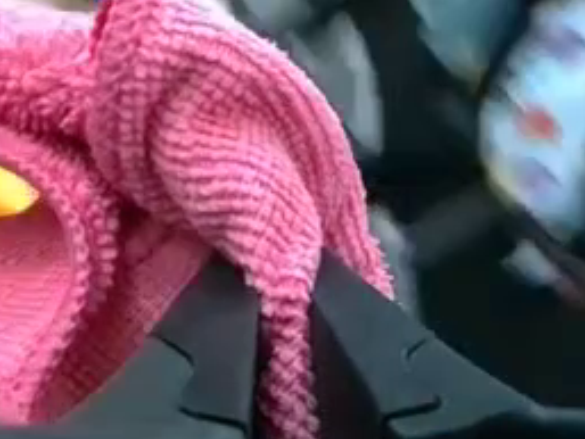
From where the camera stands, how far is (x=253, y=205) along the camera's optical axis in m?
0.094

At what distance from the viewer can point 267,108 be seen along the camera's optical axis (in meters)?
0.100

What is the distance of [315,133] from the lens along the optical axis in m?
0.102

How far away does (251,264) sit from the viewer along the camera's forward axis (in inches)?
3.62

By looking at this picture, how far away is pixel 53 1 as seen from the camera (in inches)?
26.83

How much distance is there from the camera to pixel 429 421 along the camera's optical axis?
0.204 feet

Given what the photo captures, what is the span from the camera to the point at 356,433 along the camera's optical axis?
0.230 ft

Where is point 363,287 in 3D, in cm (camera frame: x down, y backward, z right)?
(0.8, -9.0, 0.8)

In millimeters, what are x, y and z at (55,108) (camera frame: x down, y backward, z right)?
(-16, -104, -35)

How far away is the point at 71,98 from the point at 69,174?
1.1 centimetres

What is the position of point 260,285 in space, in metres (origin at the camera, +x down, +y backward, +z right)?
(0.008, -0.090, -0.004)

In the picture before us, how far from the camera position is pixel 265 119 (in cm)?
10.0

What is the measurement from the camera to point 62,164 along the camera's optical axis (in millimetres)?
107
